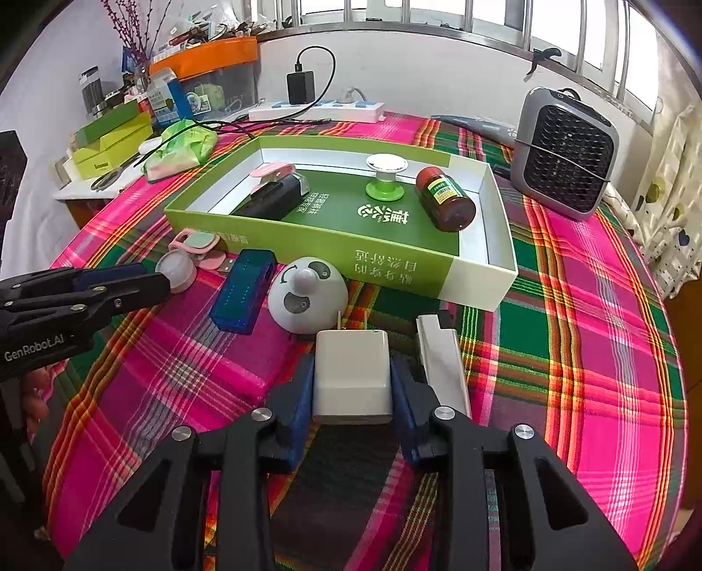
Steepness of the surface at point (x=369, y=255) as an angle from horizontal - 89 deg
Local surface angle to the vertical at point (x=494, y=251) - 4 deg
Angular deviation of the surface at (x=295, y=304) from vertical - 66 deg
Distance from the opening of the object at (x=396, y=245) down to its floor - 3.3cm
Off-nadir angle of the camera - 40 deg
